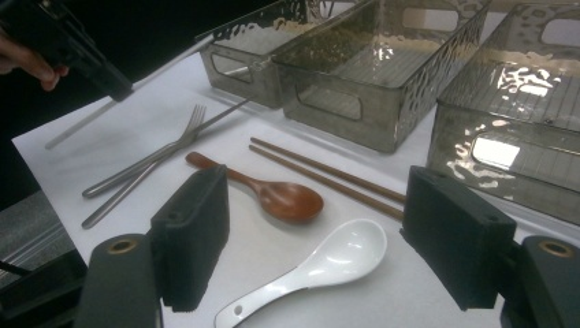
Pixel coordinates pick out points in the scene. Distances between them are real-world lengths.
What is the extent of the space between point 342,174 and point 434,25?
307 mm

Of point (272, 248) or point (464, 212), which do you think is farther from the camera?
point (272, 248)

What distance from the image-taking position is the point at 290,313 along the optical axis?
0.205m

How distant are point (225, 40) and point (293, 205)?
0.318 m

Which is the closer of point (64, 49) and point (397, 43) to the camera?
point (64, 49)

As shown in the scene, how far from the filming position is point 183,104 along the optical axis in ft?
1.479

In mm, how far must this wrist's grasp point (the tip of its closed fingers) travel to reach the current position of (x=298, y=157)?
209

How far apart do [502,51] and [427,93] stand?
0.554 feet

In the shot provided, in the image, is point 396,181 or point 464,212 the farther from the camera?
point 396,181

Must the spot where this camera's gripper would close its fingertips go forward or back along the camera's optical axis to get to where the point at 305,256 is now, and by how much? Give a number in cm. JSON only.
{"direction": "forward", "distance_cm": 12.3}

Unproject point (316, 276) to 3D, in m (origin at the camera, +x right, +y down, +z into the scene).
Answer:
(0.019, 0.079, 0.209)

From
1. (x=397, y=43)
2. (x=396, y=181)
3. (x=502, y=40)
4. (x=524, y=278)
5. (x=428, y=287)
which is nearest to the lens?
(x=524, y=278)

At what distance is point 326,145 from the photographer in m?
0.331

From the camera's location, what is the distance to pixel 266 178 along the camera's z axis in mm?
307

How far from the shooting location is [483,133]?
0.719 feet

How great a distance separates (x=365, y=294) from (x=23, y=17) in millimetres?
365

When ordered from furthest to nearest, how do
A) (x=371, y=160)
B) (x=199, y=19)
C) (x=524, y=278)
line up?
(x=199, y=19) > (x=371, y=160) > (x=524, y=278)

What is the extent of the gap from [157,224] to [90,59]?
1.068 feet

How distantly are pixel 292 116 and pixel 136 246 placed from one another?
31.9cm

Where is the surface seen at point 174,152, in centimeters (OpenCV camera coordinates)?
(-14.1, -1.5, 36.3)

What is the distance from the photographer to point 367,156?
308 mm

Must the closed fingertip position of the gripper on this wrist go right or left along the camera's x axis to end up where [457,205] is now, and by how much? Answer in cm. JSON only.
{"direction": "right", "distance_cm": 3.4}

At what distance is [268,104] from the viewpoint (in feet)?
1.306

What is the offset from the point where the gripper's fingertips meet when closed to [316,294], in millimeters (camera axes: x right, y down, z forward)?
(10, 86, 99)

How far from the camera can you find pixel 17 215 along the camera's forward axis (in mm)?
1272

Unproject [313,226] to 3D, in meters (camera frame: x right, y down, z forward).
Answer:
(0.021, 0.053, 0.255)

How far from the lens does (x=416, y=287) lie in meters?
0.205
